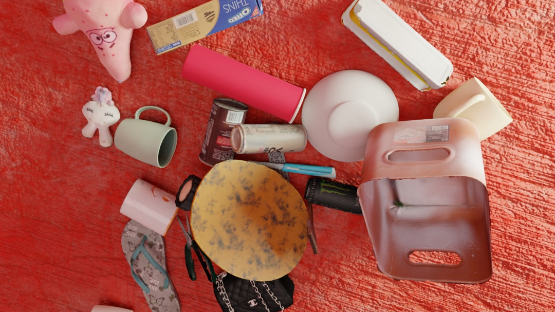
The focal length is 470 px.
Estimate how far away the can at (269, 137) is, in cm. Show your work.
Opposite edges: (230, 139), (307, 137)
Physical size parallel to the image plane ≈ 14.1 cm
Size in pixels = √((307 - 230)² + (139 - 137)²) = 77 px
Depth = focal length × physical size / size in pixels = 470 × 14.1 / 77 = 86.1 cm
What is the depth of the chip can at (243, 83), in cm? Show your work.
Opposite edges: (185, 58), (300, 106)
Physical size parallel to the image plane ≈ 23.0 cm
Size in pixels = √((300 - 185)² + (106 - 58)²) = 125 px
Depth = focal length × physical size / size in pixels = 470 × 23.0 / 125 = 86.5 cm
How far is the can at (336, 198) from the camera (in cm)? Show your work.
Opposite edges: (305, 188), (359, 200)
Physical size parallel to the image plane ≈ 10.7 cm
Size in pixels = √((359 - 305)² + (200 - 188)²) = 55 px
Depth = focal length × physical size / size in pixels = 470 × 10.7 / 55 = 91.4 cm
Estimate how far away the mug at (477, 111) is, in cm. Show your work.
Opposite edges: (452, 91), (491, 136)
Physical size parallel to the image plane ≈ 10.0 cm
Size in pixels = √((491 - 452)² + (136 - 91)²) = 60 px
Depth = focal length × physical size / size in pixels = 470 × 10.0 / 60 = 78.3 cm
